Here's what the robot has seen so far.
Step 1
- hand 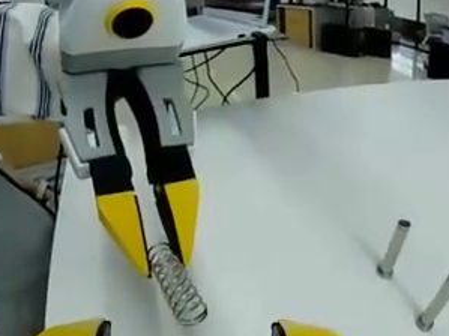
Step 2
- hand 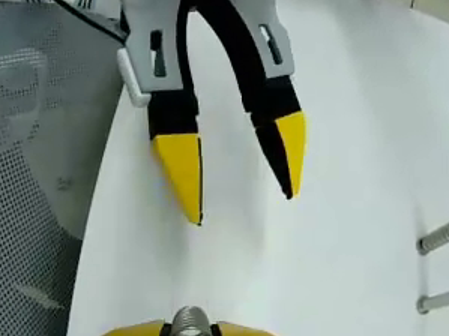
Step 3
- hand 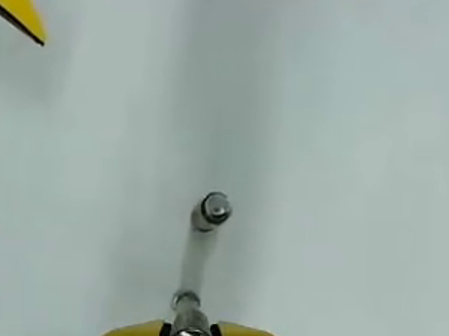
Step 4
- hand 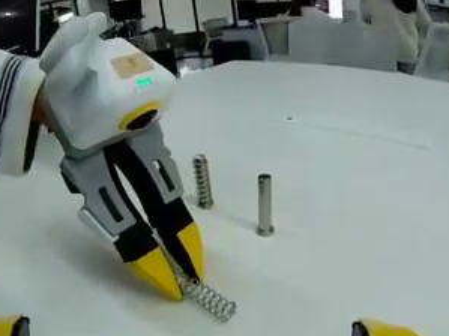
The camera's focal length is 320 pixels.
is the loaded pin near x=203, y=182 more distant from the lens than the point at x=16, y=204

Nope.

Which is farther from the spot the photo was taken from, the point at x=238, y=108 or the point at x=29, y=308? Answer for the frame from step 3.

point at x=238, y=108

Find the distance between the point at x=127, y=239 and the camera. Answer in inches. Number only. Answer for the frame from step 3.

7.2

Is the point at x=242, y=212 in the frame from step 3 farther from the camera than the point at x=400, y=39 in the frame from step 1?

Nope.

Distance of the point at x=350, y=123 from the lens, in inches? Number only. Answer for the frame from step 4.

20.8

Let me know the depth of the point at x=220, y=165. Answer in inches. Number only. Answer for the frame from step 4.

16.6

